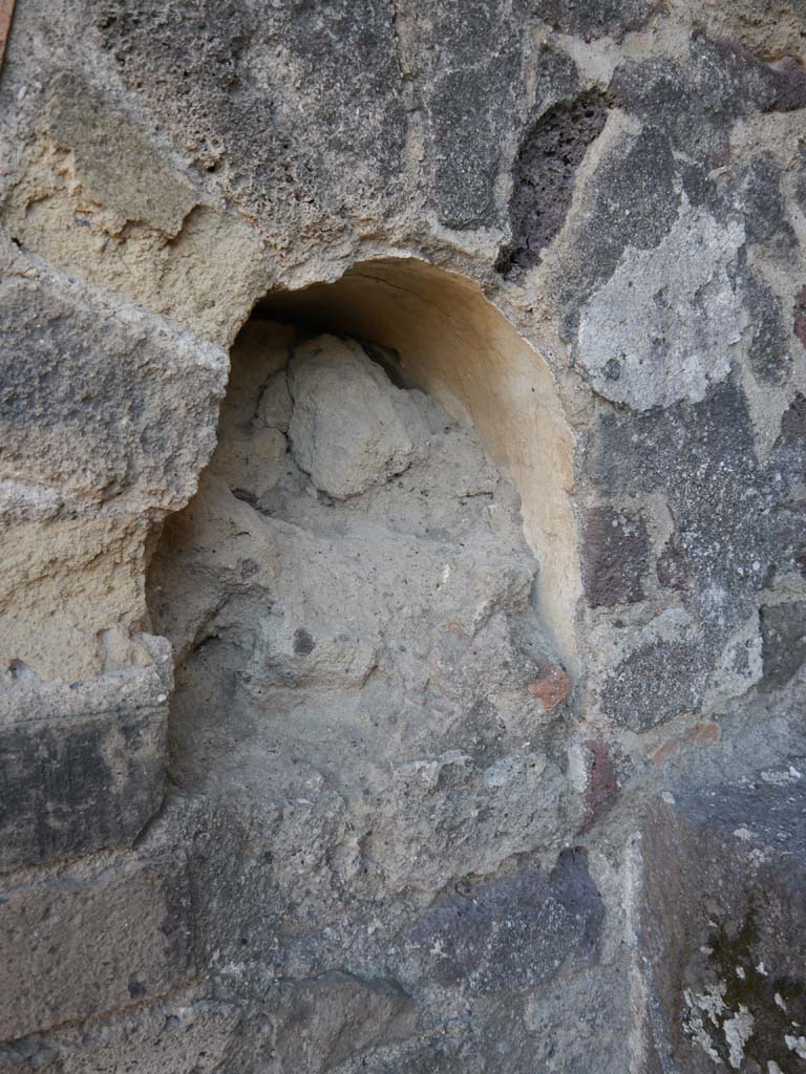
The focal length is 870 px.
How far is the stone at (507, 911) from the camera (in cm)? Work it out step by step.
Edges: (420, 963), (601, 900)
True span ≈ 20.5 cm
Apparent span = √((601 − 420)² + (963 − 900)²) = 192 px
Distance = focal length × true span / apparent span = 870 × 20.5 / 192 = 92.9 cm
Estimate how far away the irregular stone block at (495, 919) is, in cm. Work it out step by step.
Edges: (420, 963), (601, 900)
True span ≈ 20.5 cm
Apparent span = √((601 − 420)² + (963 − 900)²) = 192 px
Distance = focal length × true span / apparent span = 870 × 20.5 / 192 = 92.9 cm
